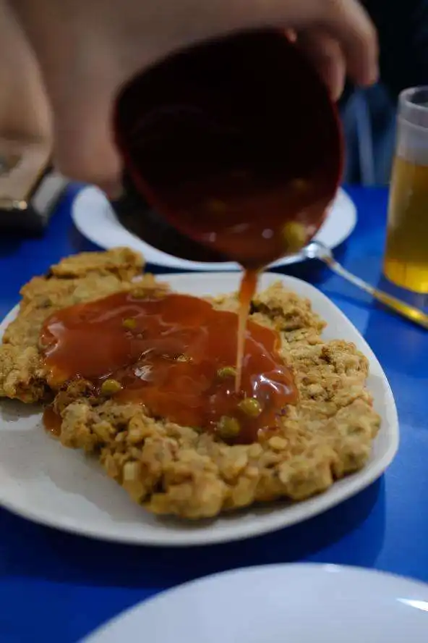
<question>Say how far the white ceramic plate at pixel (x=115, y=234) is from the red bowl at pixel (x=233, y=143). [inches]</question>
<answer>around 10.6 inches</answer>
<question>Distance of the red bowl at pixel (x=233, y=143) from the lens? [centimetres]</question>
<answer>around 44.9 centimetres</answer>
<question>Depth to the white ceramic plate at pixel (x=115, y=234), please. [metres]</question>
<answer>around 0.704 metres</answer>
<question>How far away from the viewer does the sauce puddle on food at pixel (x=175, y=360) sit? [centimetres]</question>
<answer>around 49.4 centimetres</answer>
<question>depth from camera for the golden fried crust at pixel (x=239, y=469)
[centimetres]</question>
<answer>around 43.7 centimetres</answer>
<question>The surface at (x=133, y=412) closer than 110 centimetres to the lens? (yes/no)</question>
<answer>yes</answer>
